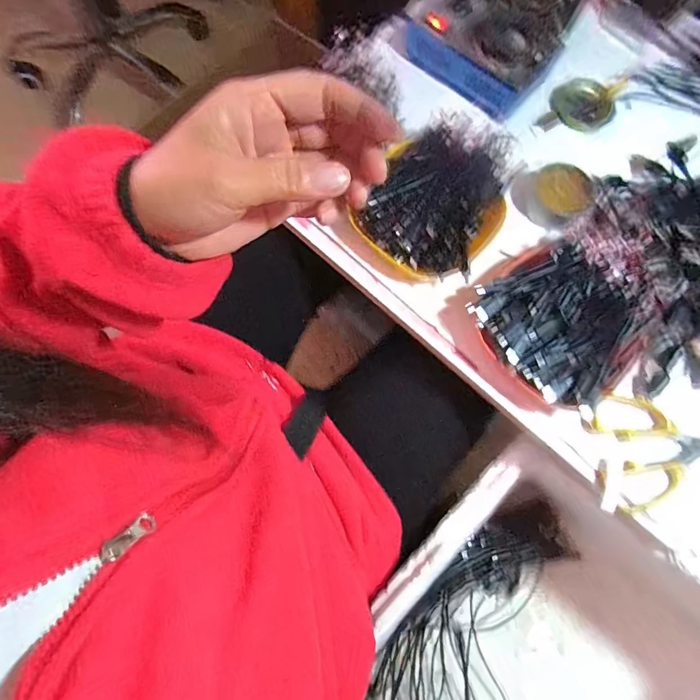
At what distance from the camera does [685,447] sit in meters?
0.36

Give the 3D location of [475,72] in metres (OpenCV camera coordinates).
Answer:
(0.135, -0.298, 0.428)

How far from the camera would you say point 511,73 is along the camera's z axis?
425 mm

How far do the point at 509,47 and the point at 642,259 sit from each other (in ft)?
0.87

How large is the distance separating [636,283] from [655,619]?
0.46 meters

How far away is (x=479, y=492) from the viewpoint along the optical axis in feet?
1.39

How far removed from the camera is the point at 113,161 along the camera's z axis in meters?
0.20

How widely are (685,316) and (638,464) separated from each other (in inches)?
5.42

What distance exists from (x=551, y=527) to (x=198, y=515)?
46.2cm

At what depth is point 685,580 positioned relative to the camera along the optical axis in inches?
19.83

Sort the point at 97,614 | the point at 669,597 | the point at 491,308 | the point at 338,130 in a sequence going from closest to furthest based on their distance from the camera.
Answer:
the point at 97,614, the point at 338,130, the point at 491,308, the point at 669,597

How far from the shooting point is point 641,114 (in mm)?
461

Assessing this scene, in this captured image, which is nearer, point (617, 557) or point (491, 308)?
point (491, 308)

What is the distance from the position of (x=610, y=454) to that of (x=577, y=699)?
0.36 metres

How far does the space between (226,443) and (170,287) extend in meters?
0.13

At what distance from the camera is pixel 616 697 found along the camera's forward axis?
1.557ft

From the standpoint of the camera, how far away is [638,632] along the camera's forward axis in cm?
52.3

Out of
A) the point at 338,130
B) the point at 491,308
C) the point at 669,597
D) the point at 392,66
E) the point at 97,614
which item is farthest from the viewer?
the point at 669,597

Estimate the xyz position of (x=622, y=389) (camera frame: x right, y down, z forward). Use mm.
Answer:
(256, 37, 375)

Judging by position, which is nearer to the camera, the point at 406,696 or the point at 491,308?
the point at 491,308

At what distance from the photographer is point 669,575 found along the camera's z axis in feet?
1.70

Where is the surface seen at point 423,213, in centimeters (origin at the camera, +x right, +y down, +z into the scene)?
(6.6, -12.2, 35.7)

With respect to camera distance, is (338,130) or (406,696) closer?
(338,130)
